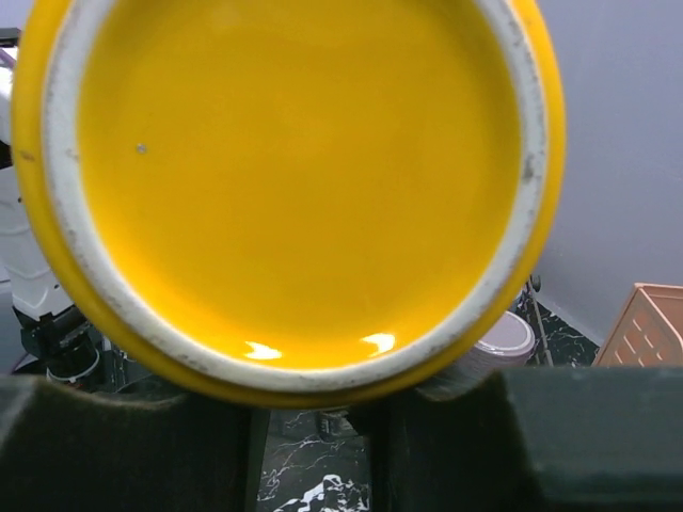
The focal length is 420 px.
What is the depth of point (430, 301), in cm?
6.9
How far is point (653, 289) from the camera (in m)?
0.373
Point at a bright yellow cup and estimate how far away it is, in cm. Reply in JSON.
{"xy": [292, 197], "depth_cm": 6.8}
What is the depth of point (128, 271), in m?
0.063
